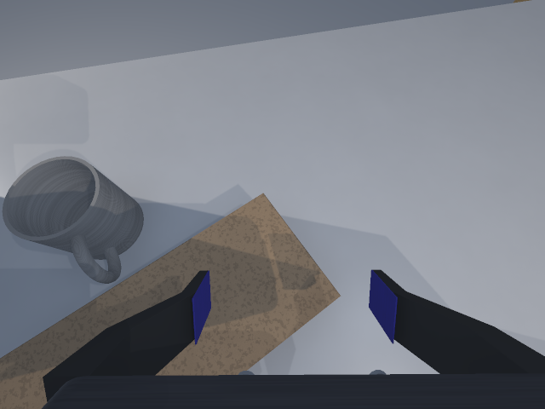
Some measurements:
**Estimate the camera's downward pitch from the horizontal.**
Approx. 68 deg

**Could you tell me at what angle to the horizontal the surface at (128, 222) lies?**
Approx. 90 deg

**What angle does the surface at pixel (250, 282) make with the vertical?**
Approx. 90 deg

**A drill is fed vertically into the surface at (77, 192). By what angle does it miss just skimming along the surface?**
Approx. 0 deg

